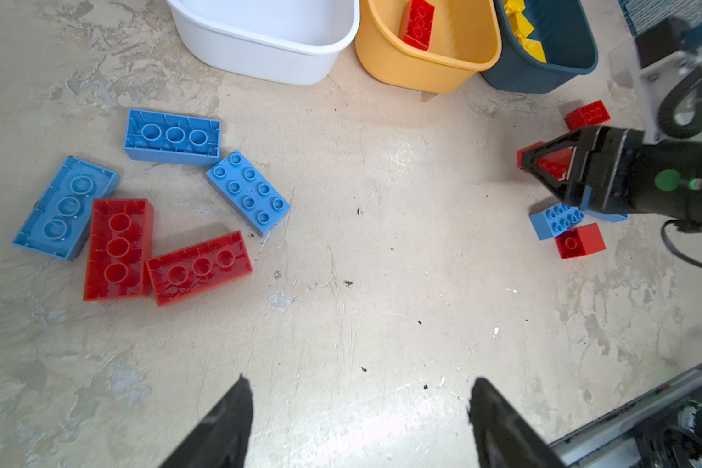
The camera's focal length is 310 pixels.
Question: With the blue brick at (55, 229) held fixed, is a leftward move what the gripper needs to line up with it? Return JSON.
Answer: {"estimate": true}

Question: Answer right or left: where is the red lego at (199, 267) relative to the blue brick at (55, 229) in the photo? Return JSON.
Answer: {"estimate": "right"}

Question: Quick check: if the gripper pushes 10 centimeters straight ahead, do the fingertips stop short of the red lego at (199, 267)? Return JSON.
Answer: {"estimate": true}

